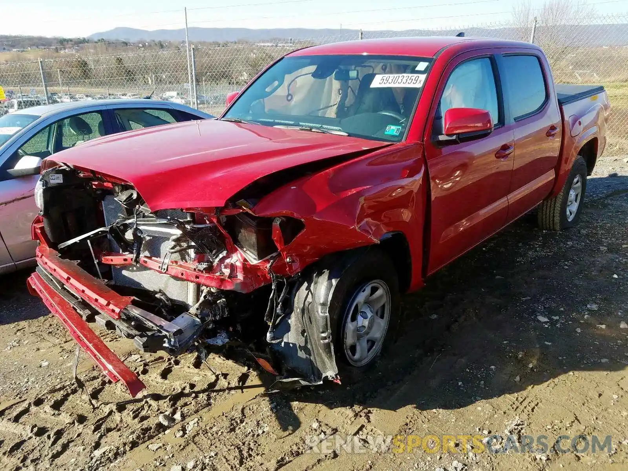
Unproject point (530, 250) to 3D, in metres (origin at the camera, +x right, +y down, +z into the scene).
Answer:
(2.29, 0.16, 5.18)

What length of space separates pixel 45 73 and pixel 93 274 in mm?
10706

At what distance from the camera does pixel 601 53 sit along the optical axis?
39.1ft

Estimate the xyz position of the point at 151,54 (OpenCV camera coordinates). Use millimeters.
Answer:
(-4847, -5398, 14625)

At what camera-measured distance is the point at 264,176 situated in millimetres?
2332

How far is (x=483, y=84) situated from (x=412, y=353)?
6.86 feet

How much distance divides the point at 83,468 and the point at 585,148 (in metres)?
5.88

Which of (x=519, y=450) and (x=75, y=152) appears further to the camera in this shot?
(x=75, y=152)

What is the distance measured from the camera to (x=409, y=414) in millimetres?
2820

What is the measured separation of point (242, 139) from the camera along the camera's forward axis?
10.1ft

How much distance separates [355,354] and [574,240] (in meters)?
3.70

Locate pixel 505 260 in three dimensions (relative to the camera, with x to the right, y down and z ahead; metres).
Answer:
(1.93, 0.25, 4.93)

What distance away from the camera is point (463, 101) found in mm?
3506

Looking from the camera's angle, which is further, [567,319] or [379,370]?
[567,319]

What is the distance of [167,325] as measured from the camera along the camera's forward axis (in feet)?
7.88

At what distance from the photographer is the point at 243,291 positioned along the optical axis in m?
2.38

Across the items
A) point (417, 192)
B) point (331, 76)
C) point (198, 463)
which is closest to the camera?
point (198, 463)

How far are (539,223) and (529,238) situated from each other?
11.7 inches

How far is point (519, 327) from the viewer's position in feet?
12.1

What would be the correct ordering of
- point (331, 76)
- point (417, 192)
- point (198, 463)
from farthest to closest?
1. point (331, 76)
2. point (417, 192)
3. point (198, 463)

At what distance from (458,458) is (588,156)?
4.74 m

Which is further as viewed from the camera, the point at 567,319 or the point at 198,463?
the point at 567,319

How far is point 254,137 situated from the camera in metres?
3.15
